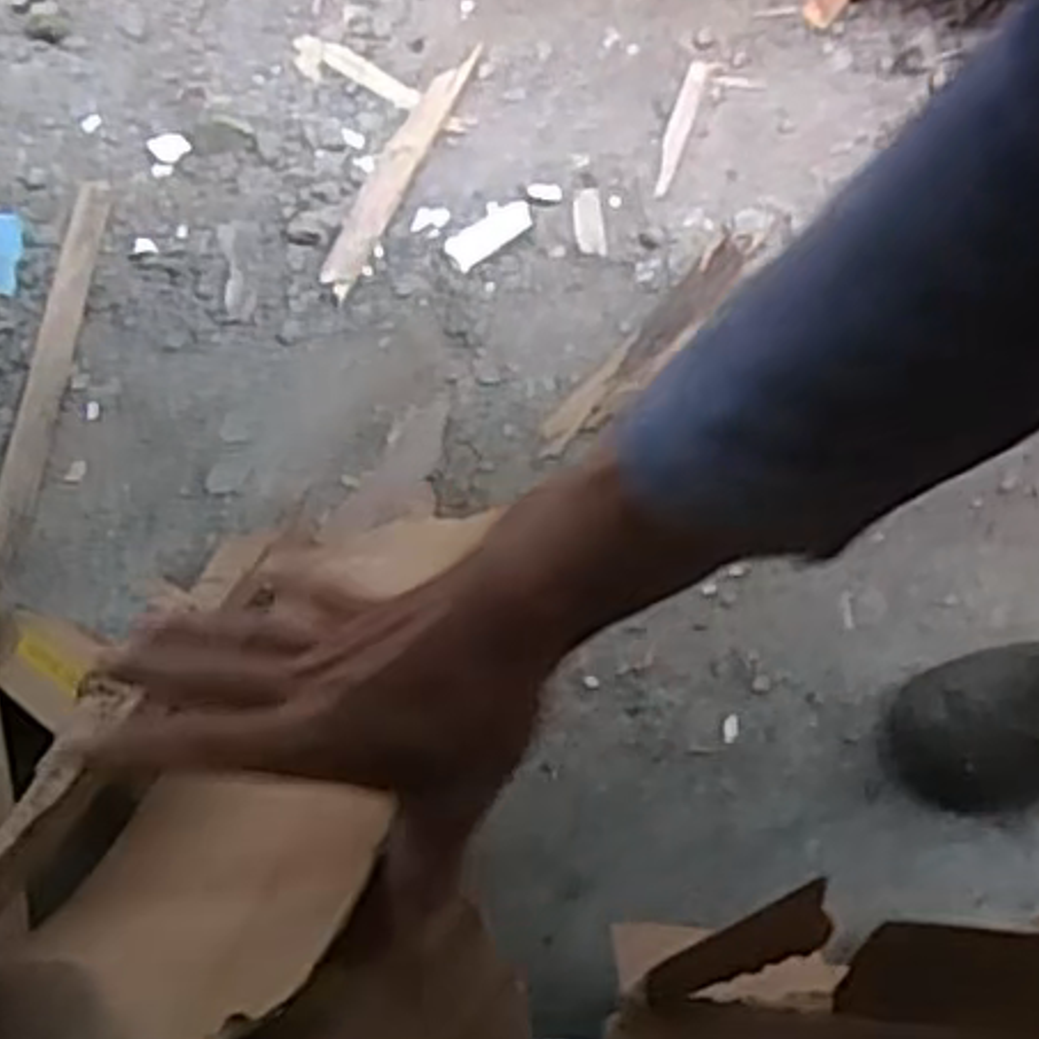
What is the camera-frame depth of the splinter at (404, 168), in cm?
102.8
